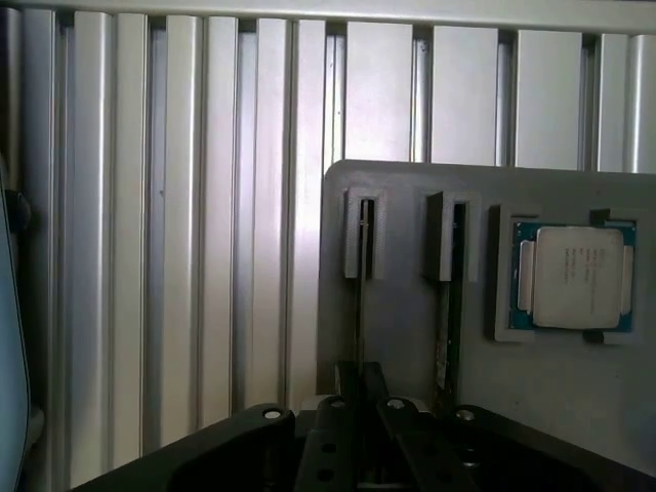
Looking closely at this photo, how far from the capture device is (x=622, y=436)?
17.9 cm

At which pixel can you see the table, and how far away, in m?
(205, 255), 0.180 m

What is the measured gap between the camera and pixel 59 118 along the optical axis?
177 mm

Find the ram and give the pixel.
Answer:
(360, 297)

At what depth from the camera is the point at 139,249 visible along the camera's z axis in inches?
7.00

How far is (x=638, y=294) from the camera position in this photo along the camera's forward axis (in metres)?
0.169

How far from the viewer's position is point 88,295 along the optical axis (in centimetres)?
17.6

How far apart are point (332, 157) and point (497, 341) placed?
110 millimetres

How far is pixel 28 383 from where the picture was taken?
15.0 centimetres

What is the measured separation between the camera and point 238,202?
0.181 meters

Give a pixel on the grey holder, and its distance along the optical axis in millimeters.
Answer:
(400,338), 175 millimeters

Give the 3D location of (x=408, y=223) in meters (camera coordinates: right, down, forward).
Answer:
(0.035, -0.012, 0.176)

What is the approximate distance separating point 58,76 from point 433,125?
16.9 centimetres

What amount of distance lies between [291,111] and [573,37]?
13.5cm

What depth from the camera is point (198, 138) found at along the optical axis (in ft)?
0.589

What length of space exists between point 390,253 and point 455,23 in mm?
111

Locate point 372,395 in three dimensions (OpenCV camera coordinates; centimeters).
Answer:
(1.4, 4.3, 12.1)
